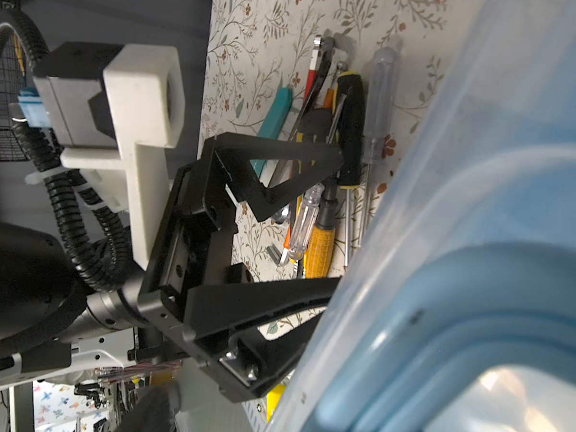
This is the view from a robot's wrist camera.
Comparing how far the point at (405, 34) and the point at (344, 46) are from the camera, the farther is the point at (344, 46).
